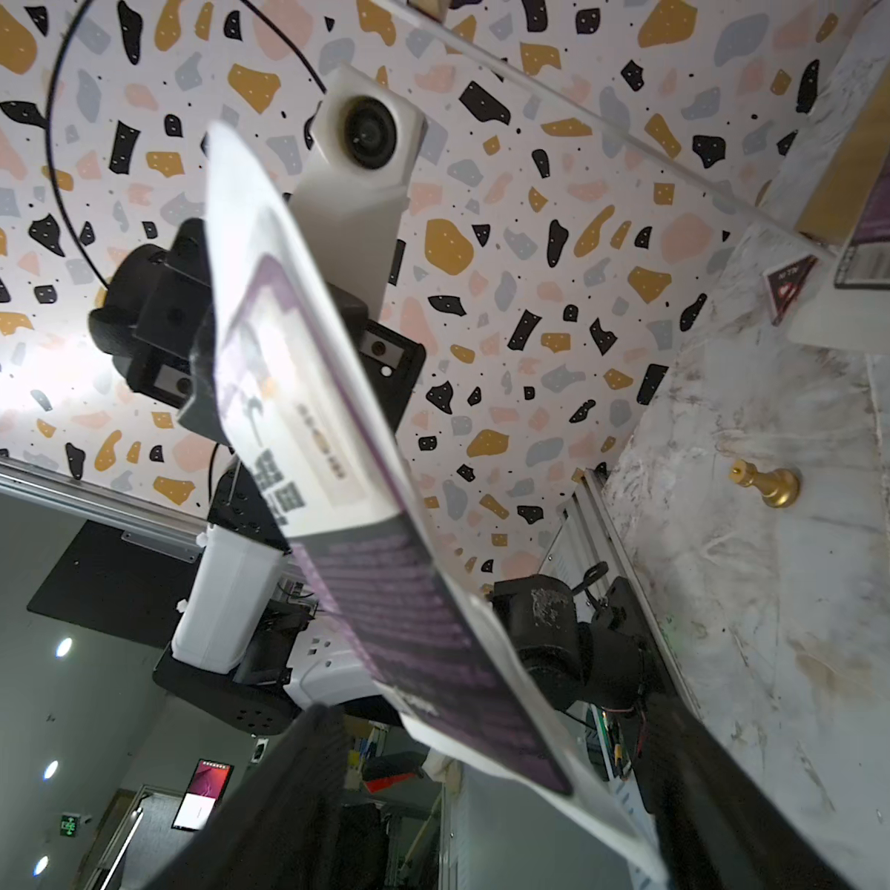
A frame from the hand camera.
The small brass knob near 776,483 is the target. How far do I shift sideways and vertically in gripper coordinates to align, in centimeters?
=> 20.6 centimeters right / 10.4 centimeters down
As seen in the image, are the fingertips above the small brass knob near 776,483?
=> No
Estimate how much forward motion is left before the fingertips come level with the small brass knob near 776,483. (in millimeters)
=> About 258 millimeters
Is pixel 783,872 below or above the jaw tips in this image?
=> Below
